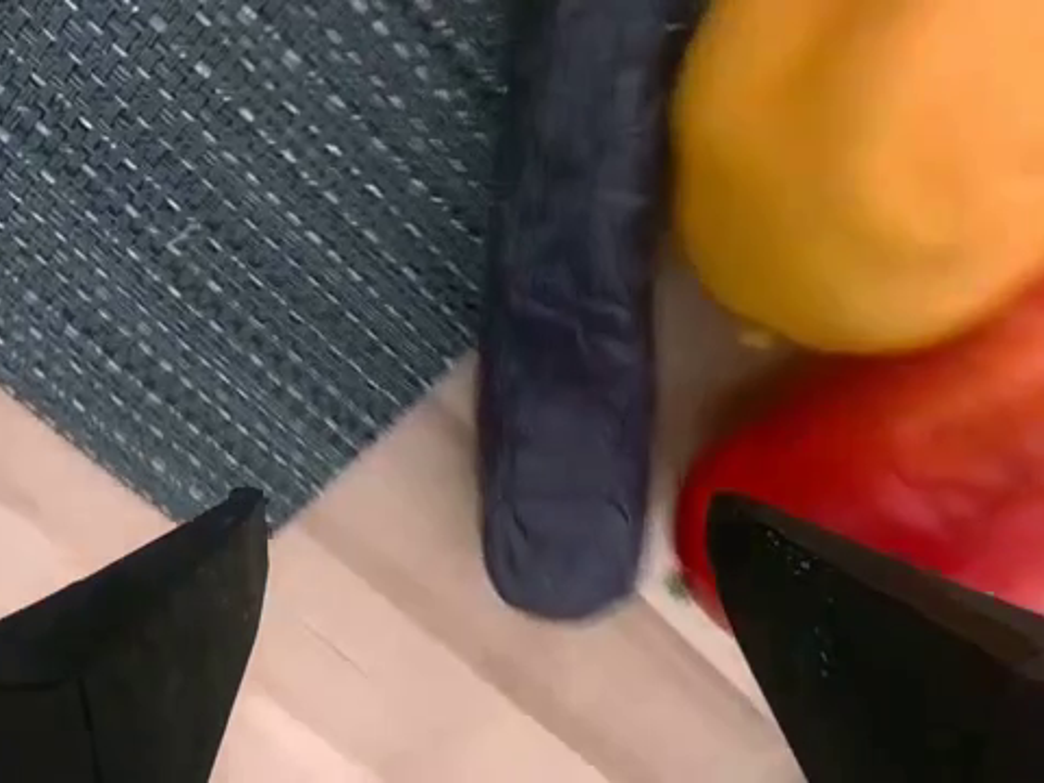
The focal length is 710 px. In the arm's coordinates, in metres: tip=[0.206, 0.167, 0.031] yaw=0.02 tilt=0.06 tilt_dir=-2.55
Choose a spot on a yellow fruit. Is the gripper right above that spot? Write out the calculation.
Yellow fruit: pixel (903, 129)
Going straight down, the gripper lands at: (493, 462)
Offset right in the picture ~ 0.047 m
Offset up in the picture ~ 0.056 m
Picture right, in the arm's axes = (cos(yaw), sin(yaw)) = (cos(0.02), sin(0.02)) = (1.000, 0.020)
Picture up, in the arm's axes = (-sin(yaw), cos(yaw)) = (-0.020, 1.000)
Move = offset right * picture right + offset up * picture up = 0.047 * (1.000, 0.020) + 0.056 * (-0.020, 1.000) = (0.046, 0.057) m
New position = tip + move = (0.206, 0.167) + (0.046, 0.057) = (0.252, 0.224) m
Length of the move = sqrt(0.046**2 + 0.057**2) = 0.073 m
Lined up (within 0.02 m)? 0.073 >= 0.02, so no
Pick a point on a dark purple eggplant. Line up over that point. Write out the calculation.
Dark purple eggplant: pixel (579, 209)
Going straight down, the gripper lands at: (493, 462)
Offset right in the picture ~ 0.012 m
Offset up in the picture ~ 0.044 m
Picture right, in the arm's axes = (cos(yaw), sin(yaw)) = (cos(0.02), sin(0.02)) = (1.000, 0.020)
Picture up, in the arm's axes = (-sin(yaw), cos(yaw)) = (-0.020, 1.000)
Move = offset right * picture right + offset up * picture up = 0.012 * (1.000, 0.020) + 0.044 * (-0.020, 1.000) = (0.011, 0.044) m
New position = tip + move = (0.206, 0.167) + (0.011, 0.044) = (0.217, 0.211) m
Length of the move = sqrt(0.011**2 + 0.044**2) = 0.045 m
Lined up before moving (within 0.02 m)? 0.045 >= 0.02, so no
